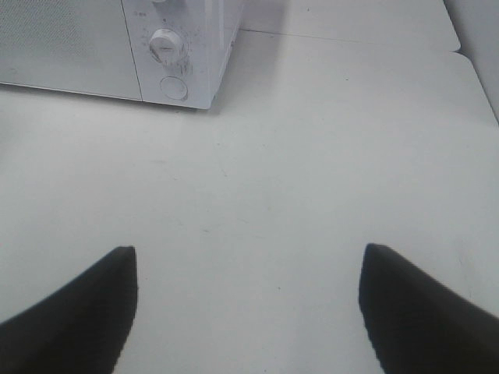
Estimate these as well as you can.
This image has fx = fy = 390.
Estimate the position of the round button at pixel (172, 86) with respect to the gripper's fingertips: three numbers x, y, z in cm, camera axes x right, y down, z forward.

(-9.9, -14.2, 37.9)

